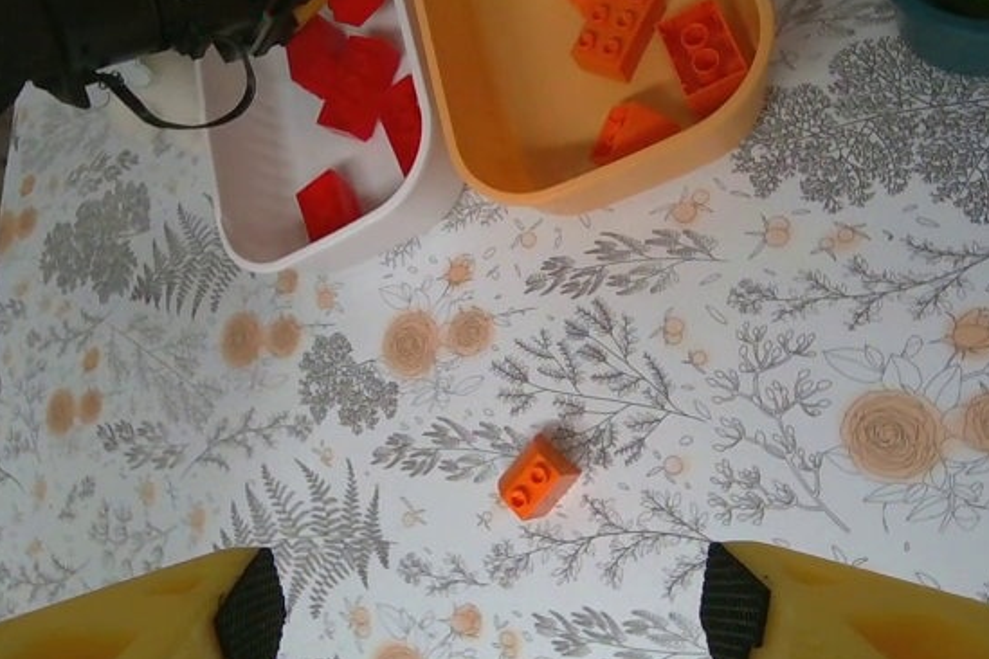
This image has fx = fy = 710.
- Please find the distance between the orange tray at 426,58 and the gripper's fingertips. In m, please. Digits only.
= 0.346
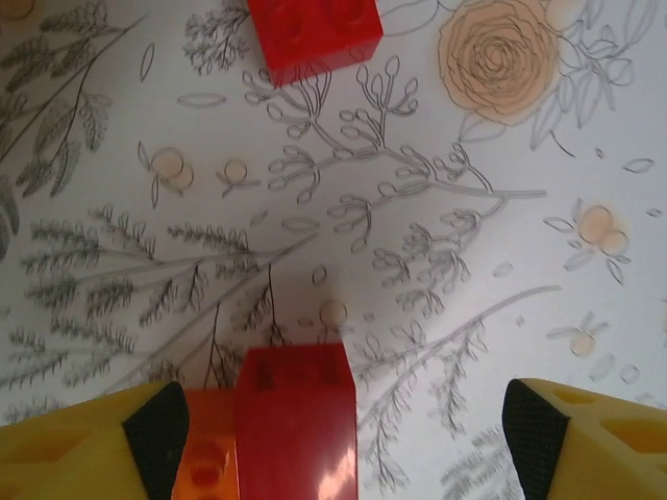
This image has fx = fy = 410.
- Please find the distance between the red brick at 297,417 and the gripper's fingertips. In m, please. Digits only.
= 0.017
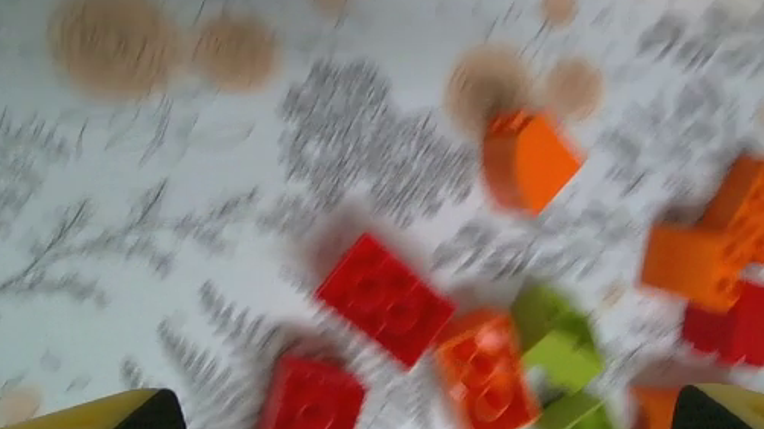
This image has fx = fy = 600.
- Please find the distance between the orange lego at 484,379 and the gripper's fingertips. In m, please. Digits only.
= 0.149
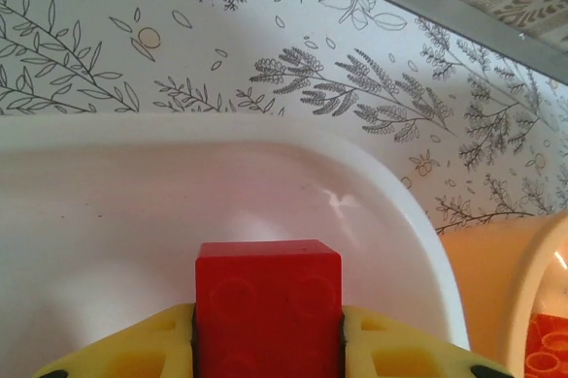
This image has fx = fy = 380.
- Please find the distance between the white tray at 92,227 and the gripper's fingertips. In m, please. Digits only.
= 0.056
